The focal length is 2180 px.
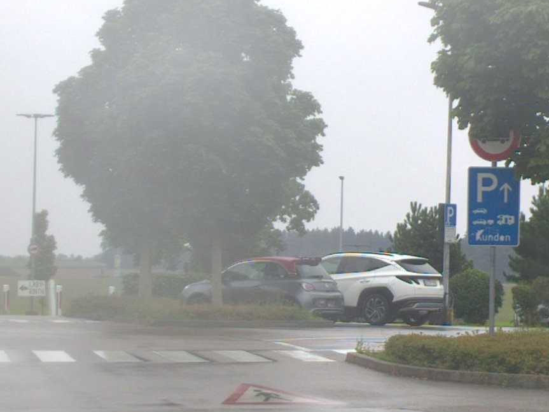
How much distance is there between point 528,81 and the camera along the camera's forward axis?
23741mm

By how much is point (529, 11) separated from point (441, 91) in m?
1.98

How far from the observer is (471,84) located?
2429 centimetres

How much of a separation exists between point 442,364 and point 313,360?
9.56 feet

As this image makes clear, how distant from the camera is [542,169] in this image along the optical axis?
2447 centimetres

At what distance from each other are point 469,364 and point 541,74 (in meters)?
3.26

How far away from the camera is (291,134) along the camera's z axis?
43784 mm

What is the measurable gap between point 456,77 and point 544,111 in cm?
107

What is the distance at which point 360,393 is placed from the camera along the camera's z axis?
71.8ft

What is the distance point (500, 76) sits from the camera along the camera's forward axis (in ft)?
78.4

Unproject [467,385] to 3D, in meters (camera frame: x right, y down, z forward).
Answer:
(2.06, 1.91, 23.25)

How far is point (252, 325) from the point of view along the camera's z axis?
42167 mm

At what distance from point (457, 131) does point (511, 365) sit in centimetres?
286

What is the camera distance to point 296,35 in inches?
1755

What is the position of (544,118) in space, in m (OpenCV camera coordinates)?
(2.99, -0.97, 24.17)

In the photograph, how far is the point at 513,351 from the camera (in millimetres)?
23299

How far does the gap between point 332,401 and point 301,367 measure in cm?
442

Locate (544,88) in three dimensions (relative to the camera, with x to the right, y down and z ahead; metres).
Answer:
(2.92, -1.26, 23.58)
